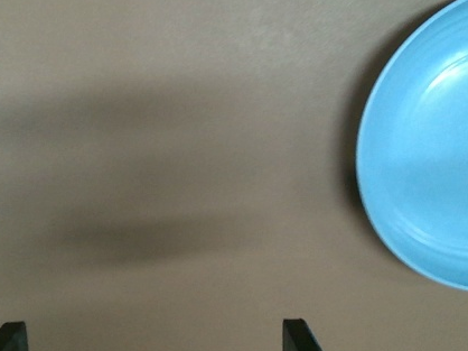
<question>Find the left/right offset of the blue plate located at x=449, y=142 relative to the tips of the gripper.</question>
<answer>0.19 m to the right.</answer>
<question>How far must the end effector move forward until its tips are level with the blue plate?</question>
<answer>~0.13 m.</answer>
